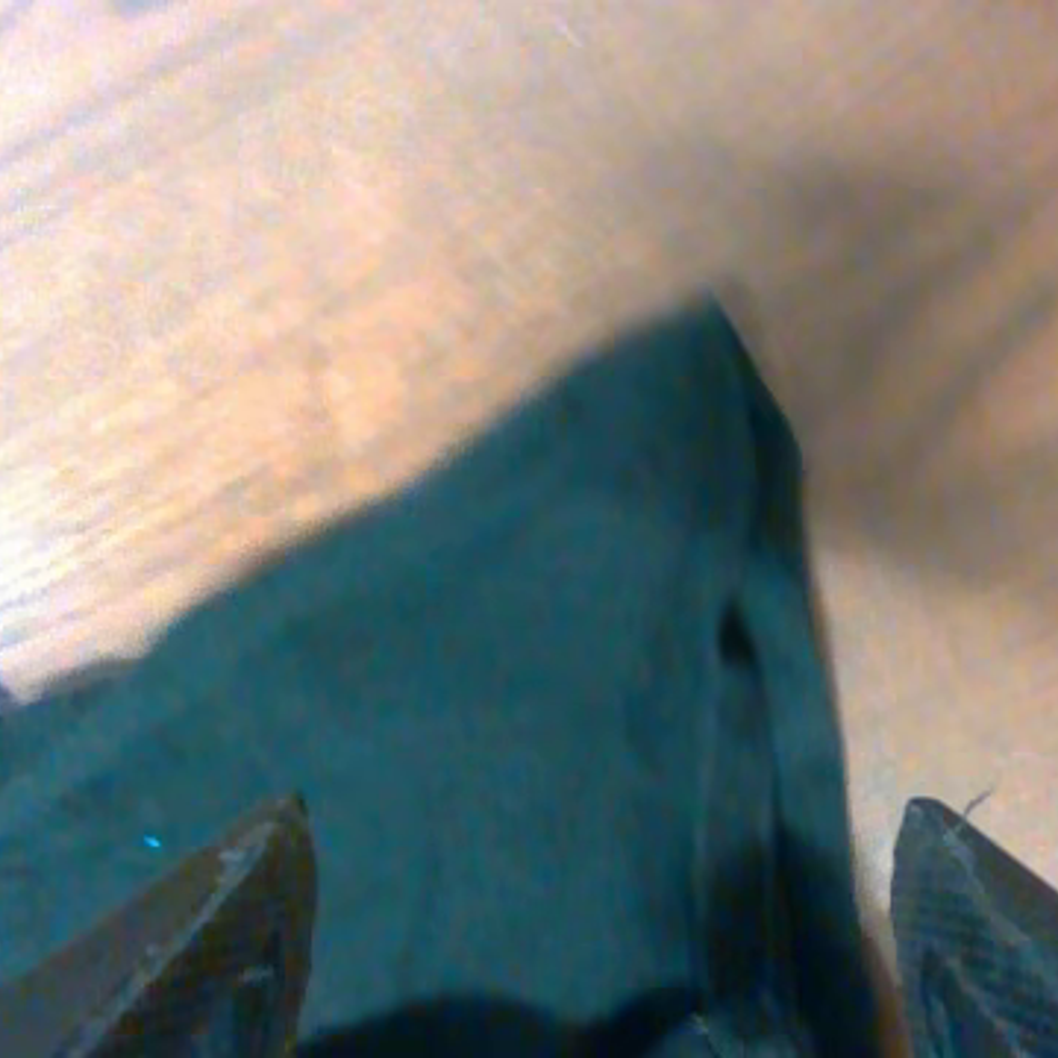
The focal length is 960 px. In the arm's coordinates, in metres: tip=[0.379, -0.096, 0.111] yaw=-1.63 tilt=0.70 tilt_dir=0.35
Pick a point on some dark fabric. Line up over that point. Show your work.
Dark fabric: pixel (512, 671)
Going straight down, the gripper lands at: (782, 792)
Gap right in the picture: about -0.063 m
Gap up in the picture: about 0.026 m
Picture right, in the arm's axes = (cos(yaw), sin(yaw)) = (cos(-1.63), sin(-1.63)) = (-0.059, -0.998)
Picture up, in the arm's axes = (-sin(yaw), cos(yaw)) = (0.998, -0.059)
Move = gap right * picture right + gap up * picture up = -0.063 * (-0.059, -0.998) + 0.026 * (0.998, -0.059) = (0.030, 0.061) m
Target = tip + move = (0.379, -0.096) + (0.030, 0.061) = (0.409, -0.035) m
Distance to move = sqrt(0.030^2 + 0.061^2) = 0.068 m
Lined up before moving (within 0.02 m)? 0.068 >= 0.02, so no
